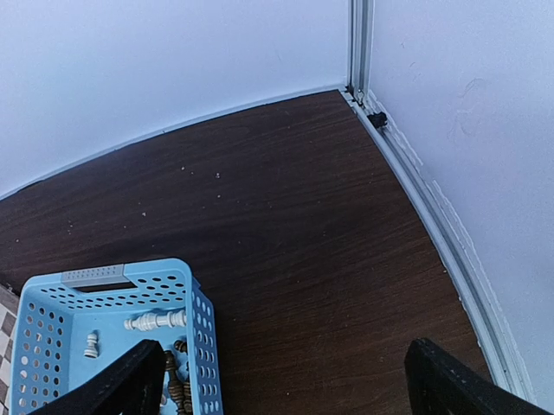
The depth at the point at [307, 209] is 33.8 centimetres.
From where the picture was taken, the point at [209, 29] is about 37.2 centimetres away.
Looking through the camera, the point at [276, 213] is about 33.9 centimetres away.
